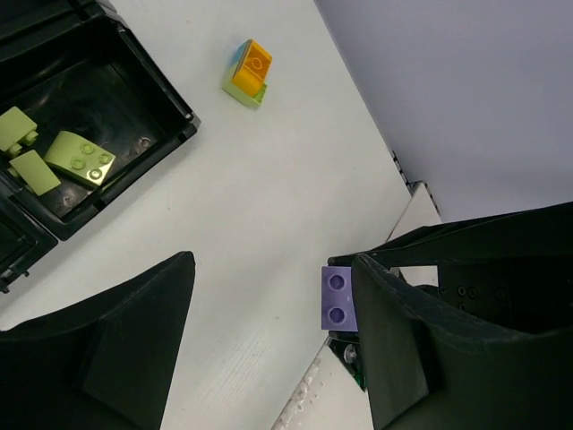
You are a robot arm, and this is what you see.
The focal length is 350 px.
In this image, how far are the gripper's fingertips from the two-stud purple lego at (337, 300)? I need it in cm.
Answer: Looks like 4.8 cm.
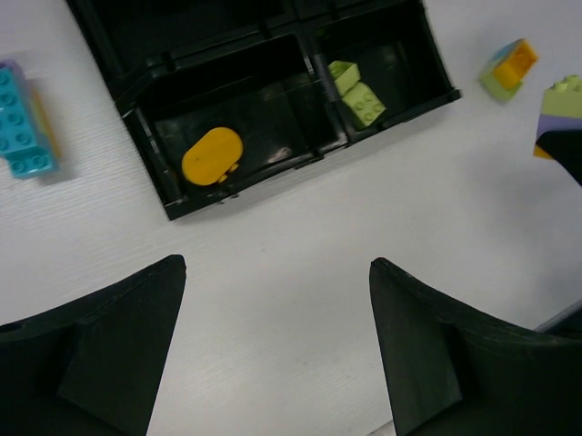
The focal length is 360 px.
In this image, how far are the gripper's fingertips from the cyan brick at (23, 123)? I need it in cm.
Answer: Looks like 26.0 cm.
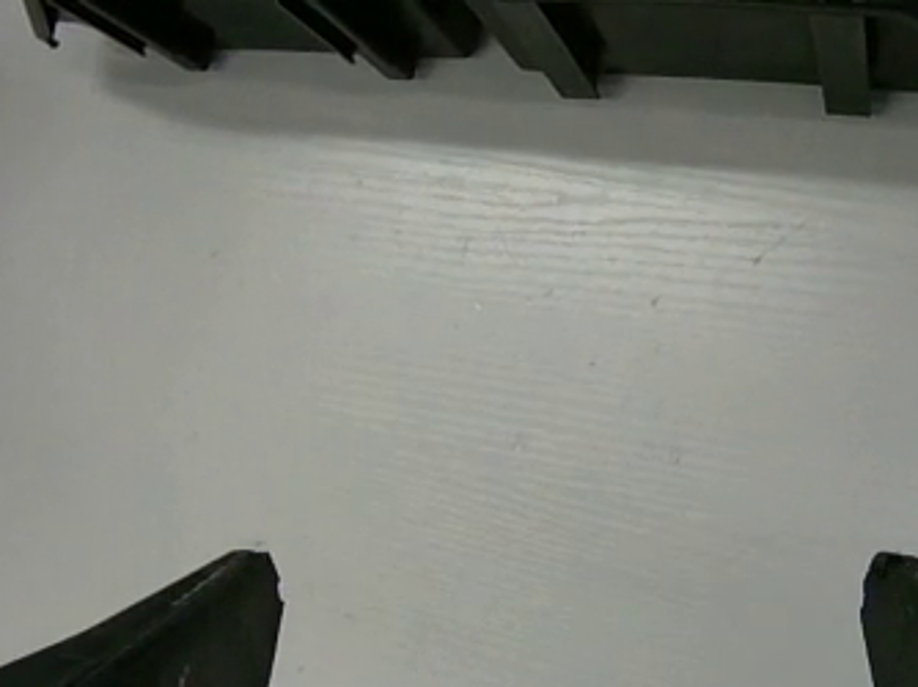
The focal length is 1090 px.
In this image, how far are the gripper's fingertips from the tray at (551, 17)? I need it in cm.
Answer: Looks like 20.9 cm.
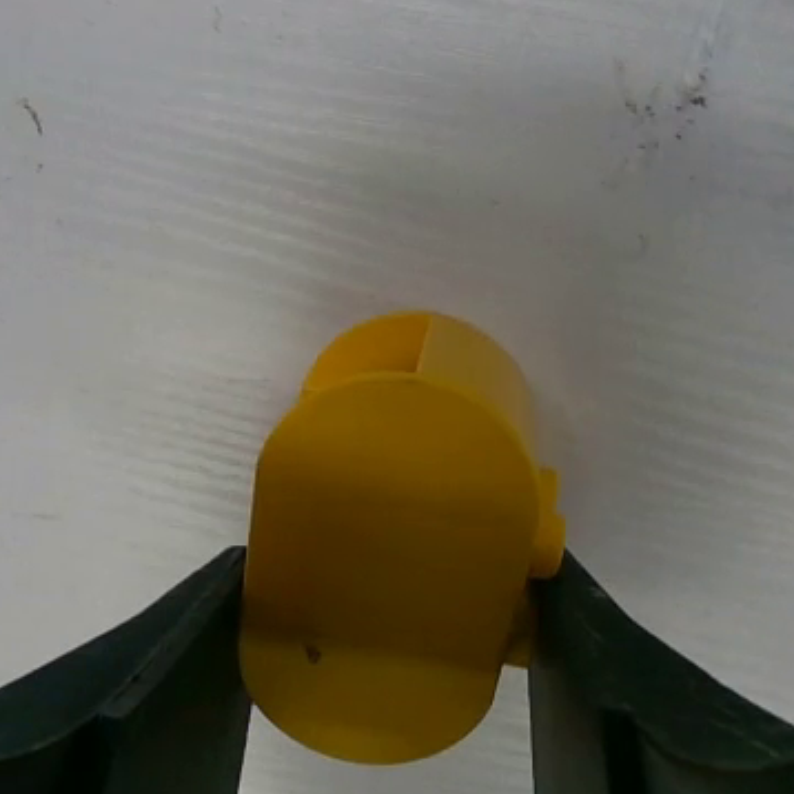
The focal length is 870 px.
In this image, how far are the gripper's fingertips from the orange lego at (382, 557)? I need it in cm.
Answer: Looks like 3.3 cm.
